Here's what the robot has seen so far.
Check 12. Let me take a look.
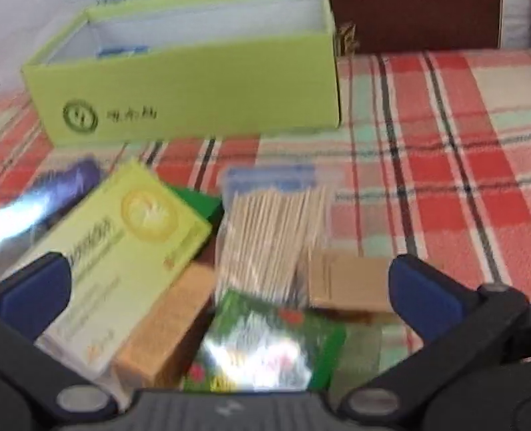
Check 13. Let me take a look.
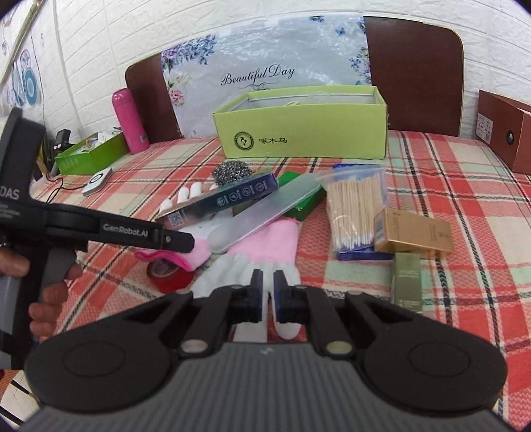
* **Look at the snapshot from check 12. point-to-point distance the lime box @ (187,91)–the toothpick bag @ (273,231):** 177 millimetres
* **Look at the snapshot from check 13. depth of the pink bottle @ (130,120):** 582 millimetres
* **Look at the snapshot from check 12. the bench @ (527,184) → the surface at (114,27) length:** 460 millimetres
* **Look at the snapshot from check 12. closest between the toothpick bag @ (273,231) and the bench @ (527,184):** The toothpick bag
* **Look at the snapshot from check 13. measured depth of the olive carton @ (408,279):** 166 millimetres
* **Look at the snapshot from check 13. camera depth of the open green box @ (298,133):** 368 millimetres
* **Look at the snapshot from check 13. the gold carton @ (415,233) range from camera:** 181 millimetres
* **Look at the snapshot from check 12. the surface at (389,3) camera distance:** 493 millimetres
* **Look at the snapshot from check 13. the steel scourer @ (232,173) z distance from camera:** 314 millimetres
